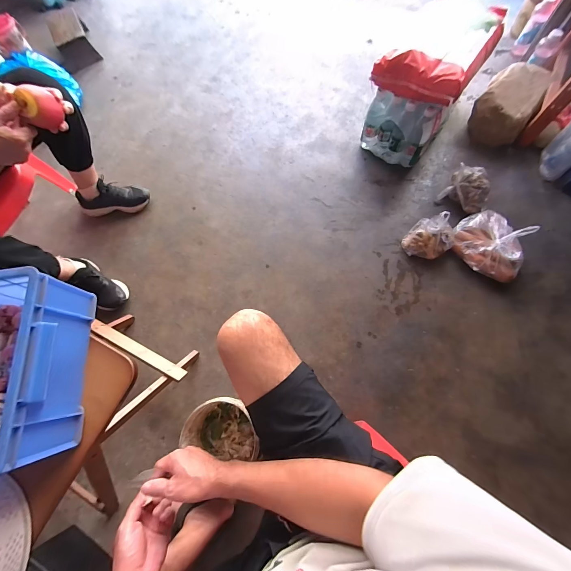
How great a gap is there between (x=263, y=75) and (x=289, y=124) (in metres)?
0.366

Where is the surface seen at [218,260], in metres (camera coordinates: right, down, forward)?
(-0.258, -0.098, 1.033)

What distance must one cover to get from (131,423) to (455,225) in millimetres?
1357

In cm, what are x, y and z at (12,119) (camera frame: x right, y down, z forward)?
(-54.7, -33.4, 55.2)

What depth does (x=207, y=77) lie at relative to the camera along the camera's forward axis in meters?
1.414

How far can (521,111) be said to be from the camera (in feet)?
3.359

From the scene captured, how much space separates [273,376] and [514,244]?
3.391 ft

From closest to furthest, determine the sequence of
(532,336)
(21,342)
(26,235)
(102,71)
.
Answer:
1. (21,342)
2. (532,336)
3. (26,235)
4. (102,71)

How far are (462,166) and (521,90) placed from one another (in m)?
0.461

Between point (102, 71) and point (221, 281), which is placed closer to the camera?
point (221, 281)

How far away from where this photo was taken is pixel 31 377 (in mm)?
360

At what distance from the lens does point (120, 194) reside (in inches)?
43.02

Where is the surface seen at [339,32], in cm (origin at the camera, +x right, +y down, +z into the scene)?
(30.3, -140.5, 146.3)

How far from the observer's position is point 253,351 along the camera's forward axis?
0.427 meters

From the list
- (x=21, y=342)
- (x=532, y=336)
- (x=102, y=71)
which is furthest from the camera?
(x=102, y=71)

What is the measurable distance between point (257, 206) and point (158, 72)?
1.123 meters

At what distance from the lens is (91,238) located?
1.111 m

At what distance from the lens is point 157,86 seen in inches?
55.96

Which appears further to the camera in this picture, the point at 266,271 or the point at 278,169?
the point at 278,169

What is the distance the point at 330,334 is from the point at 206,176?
85.9 centimetres

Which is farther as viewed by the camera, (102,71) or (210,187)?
(102,71)

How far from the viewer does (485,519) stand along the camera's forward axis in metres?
0.205

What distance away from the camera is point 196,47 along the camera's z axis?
151.8 centimetres
